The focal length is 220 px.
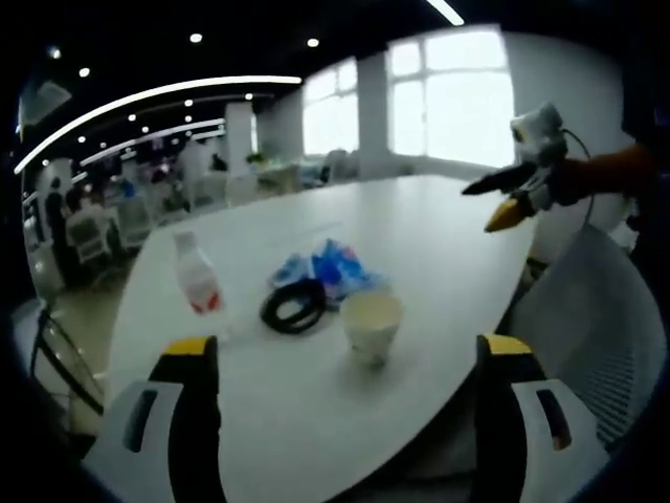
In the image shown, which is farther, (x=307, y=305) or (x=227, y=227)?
(x=227, y=227)

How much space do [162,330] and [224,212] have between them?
0.832 meters

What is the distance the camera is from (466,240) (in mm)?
593

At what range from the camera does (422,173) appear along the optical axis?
2.693 meters

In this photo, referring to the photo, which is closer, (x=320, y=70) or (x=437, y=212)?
(x=437, y=212)

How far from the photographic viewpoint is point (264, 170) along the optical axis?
3265 mm

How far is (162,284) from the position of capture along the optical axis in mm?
411

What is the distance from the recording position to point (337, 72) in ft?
10.520

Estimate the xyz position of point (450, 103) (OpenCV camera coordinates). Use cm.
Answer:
(126.1, -168.0, 201.7)

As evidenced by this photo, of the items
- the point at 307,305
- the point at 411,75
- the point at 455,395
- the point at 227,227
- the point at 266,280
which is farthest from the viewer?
the point at 411,75

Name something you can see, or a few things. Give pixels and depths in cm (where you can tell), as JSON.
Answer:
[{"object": "white table", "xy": [440, 241], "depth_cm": 59.5}, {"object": "mesh chair", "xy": [586, 335]}, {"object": "paper cup", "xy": [372, 326]}, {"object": "small bottle", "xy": [196, 275], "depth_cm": 23.7}, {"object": "coiled black cable", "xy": [294, 305]}]

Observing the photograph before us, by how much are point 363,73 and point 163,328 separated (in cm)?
383.6

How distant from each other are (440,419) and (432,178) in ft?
6.463

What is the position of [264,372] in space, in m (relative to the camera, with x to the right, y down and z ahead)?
(-0.104, 0.165, 0.242)

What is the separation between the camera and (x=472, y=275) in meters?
0.429

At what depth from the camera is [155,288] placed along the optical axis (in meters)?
0.392

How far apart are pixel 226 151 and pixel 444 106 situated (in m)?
5.358

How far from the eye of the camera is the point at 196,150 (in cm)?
200.3
